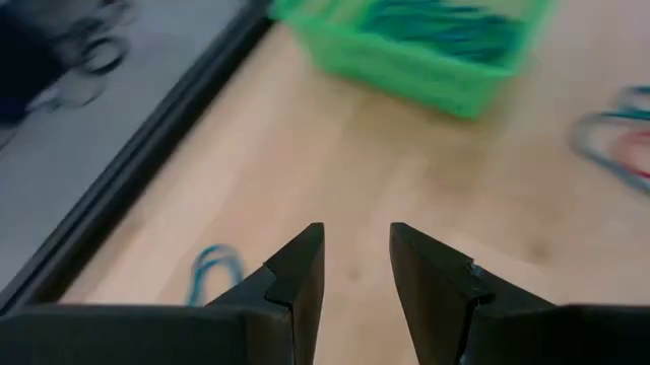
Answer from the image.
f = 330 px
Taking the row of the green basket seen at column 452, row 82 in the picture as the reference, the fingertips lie below it.
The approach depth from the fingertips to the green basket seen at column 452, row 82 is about 9 cm.
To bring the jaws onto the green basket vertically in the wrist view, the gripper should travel 5 cm up.
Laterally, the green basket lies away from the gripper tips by 6 cm right.
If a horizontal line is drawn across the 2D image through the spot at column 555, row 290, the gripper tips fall above it.
